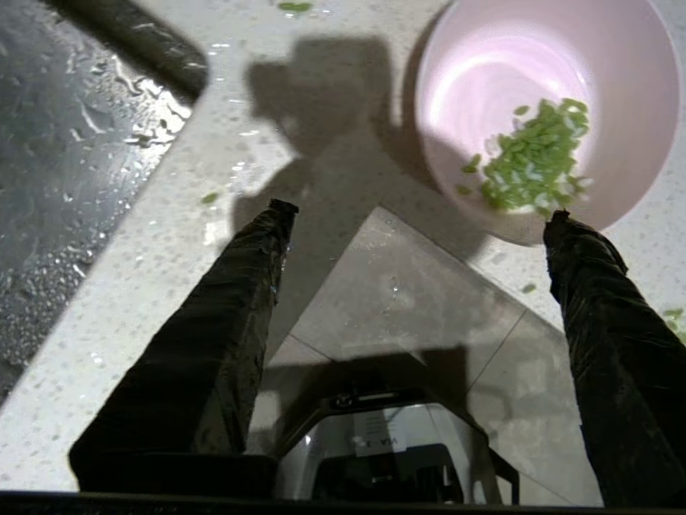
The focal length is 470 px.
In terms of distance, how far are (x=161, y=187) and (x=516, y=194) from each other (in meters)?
0.193

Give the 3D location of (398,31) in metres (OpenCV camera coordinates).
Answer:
(0.030, -0.120, 0.247)

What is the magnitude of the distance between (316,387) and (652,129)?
240mm

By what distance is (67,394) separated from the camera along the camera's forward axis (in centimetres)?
25.0

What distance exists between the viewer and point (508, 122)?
10.28 inches

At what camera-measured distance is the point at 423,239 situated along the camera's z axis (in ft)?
0.866

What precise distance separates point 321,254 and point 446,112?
0.105 meters

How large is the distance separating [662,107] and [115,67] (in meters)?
0.295

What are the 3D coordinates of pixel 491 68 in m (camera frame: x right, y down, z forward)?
(0.083, -0.106, 0.256)

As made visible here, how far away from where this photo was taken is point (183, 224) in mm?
247

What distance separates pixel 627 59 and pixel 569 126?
5.1cm

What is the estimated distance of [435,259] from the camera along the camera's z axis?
10.49 inches

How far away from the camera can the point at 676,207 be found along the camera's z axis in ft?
0.918

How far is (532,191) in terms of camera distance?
262 millimetres

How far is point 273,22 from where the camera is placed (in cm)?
23.9

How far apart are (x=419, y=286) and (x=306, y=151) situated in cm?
9.8

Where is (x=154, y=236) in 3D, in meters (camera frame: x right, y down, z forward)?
(-0.097, -0.011, 0.246)

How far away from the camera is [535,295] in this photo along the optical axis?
0.904ft
